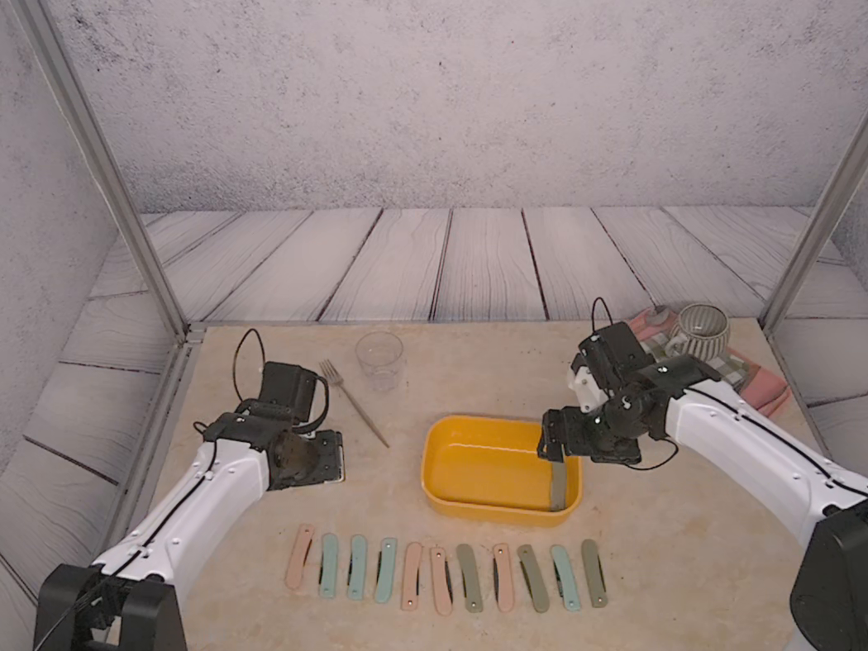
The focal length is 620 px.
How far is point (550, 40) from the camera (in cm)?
87.7
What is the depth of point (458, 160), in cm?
101.8
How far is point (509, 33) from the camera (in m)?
0.869
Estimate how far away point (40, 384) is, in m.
0.852
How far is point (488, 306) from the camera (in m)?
1.246
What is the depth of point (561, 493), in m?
0.983
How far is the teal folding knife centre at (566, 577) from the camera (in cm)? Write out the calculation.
Edges: (557, 543), (574, 611)
Real span ≈ 9.5 cm
Apparent span = √((574 − 557)² + (611 − 543)²) = 70 px
Depth = focal length × real span ÷ apparent span = 620 × 9.5 ÷ 70 = 84.1 cm
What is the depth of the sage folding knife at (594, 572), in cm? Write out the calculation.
Edges: (586, 537), (602, 607)
Real span ≈ 10.2 cm
Apparent span = √((602 − 586)² + (607 − 537)²) = 72 px
Depth = focal length × real span ÷ apparent span = 620 × 10.2 ÷ 72 = 87.8 cm
